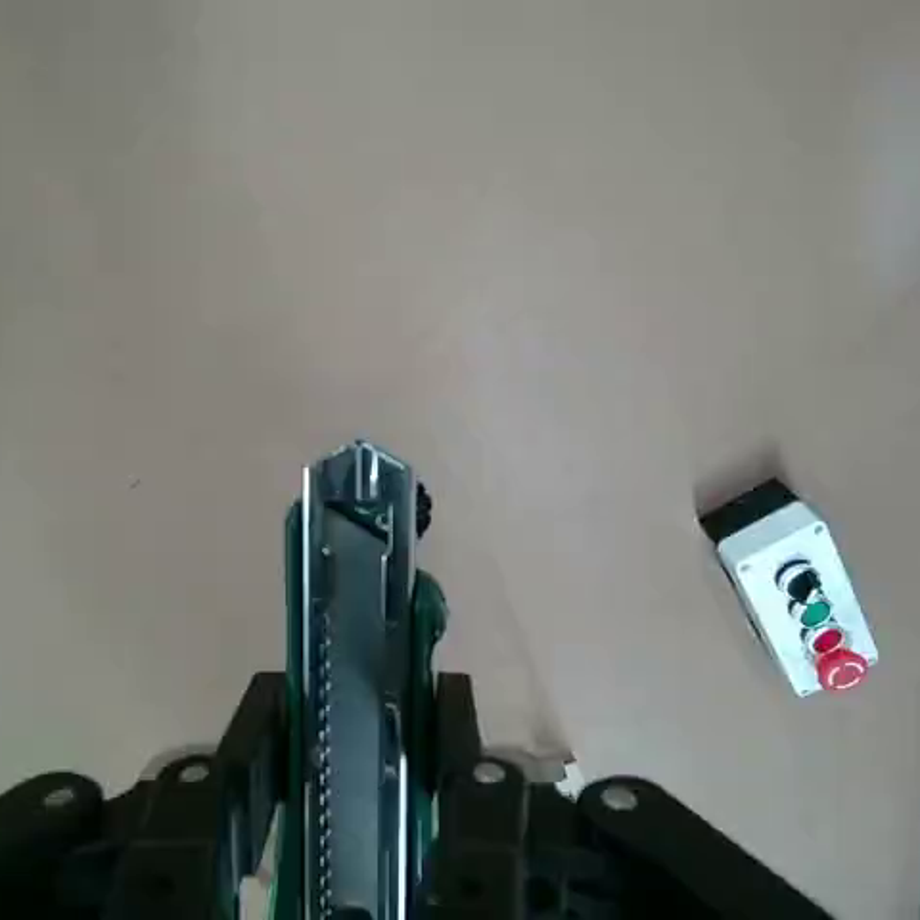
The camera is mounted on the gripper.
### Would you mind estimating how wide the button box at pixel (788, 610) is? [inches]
approximately 3 inches

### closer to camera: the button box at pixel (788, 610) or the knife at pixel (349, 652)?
the knife

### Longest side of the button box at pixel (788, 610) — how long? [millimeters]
approximately 177 millimeters

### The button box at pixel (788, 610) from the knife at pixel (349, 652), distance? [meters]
approximately 0.52 meters

